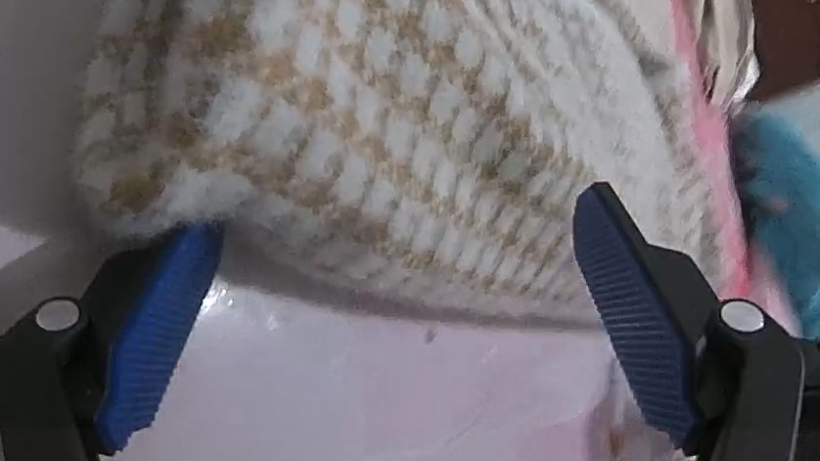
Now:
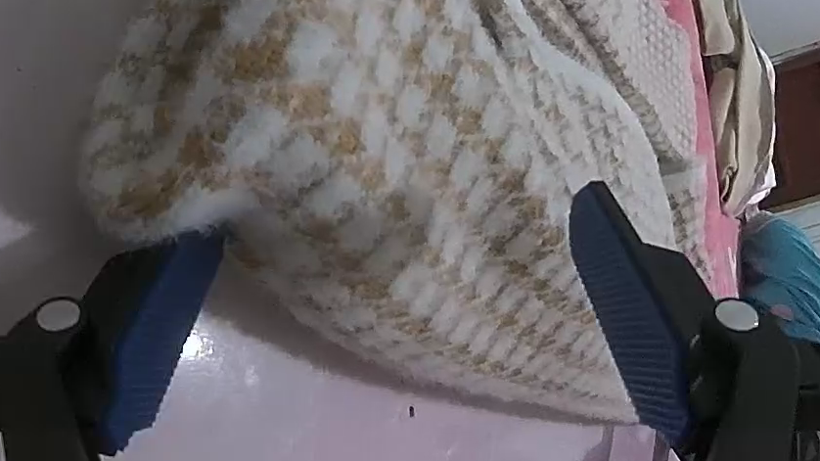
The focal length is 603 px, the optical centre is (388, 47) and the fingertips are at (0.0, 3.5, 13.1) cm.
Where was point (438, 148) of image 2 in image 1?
[413, 86]
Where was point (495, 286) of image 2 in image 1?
[493, 208]
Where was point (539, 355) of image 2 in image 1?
[545, 270]
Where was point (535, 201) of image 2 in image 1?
[520, 121]
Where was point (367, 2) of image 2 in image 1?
out of view
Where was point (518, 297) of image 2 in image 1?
[516, 215]
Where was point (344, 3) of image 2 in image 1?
out of view
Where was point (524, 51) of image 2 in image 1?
out of view
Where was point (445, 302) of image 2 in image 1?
[446, 232]
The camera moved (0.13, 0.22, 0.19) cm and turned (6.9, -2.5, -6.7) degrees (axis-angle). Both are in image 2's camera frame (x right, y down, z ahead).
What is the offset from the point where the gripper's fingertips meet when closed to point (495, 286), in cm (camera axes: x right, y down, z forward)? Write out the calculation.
In image 1: (493, 208)
Lens distortion: too large to triangulate
Depth ≈ 14.4 cm
Right of the camera ≈ 2.7 cm
Down from the camera ≈ 6.1 cm
Offset = (right, down, depth) - fingertips = (2.7, 6.1, 14.4) - (0.0, 3.5, 13.1) = (2.7, 2.6, 1.3) cm
Between the fingers? no
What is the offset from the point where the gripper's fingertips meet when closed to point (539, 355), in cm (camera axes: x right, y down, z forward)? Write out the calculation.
In image 1: (545, 270)
Lens distortion: too large to triangulate
Depth ≈ 16.7 cm
Right of the camera ≈ 4.7 cm
Down from the camera ≈ 9.7 cm
Offset = (right, down, depth) - fingertips = (4.7, 9.7, 16.7) - (0.0, 3.5, 13.1) = (4.7, 6.2, 3.6) cm
Between the fingers? no
